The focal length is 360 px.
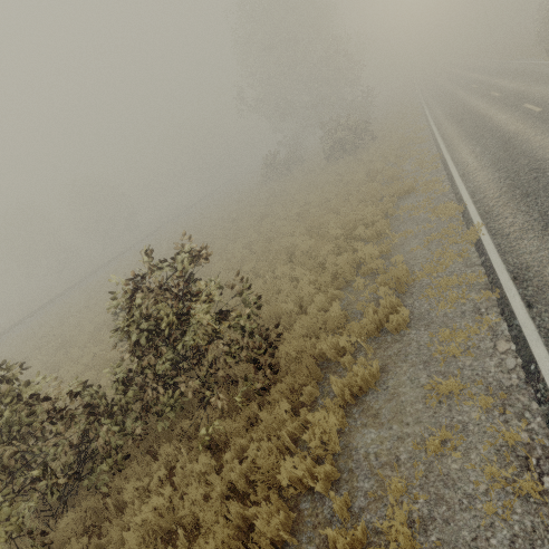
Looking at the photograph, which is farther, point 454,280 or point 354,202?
point 354,202

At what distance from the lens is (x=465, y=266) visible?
324 inches

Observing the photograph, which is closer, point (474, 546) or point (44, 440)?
point (474, 546)

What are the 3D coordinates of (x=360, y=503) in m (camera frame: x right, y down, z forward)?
(1.10, 2.92, 4.96)

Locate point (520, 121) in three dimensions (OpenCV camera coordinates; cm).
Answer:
(994, -627, 1436)

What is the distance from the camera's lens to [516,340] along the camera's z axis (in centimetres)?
585

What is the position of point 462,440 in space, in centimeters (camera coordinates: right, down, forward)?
(245, 214, 502)

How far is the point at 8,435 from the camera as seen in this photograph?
6587mm

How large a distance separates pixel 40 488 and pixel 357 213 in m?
12.0

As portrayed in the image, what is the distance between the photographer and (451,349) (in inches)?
247

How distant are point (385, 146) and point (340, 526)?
2326cm

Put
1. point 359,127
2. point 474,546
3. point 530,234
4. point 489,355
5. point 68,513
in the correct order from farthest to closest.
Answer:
point 359,127
point 530,234
point 68,513
point 489,355
point 474,546

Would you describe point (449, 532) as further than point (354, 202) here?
No

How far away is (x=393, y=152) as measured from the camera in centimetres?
2015

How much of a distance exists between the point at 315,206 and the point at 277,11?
84.3ft

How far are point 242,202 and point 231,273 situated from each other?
721 inches

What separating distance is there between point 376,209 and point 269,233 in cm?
635

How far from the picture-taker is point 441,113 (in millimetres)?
24482

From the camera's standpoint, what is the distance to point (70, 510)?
7460 millimetres

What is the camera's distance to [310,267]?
1195cm

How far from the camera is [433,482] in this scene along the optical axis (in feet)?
15.6

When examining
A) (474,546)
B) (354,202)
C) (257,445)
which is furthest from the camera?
(354,202)
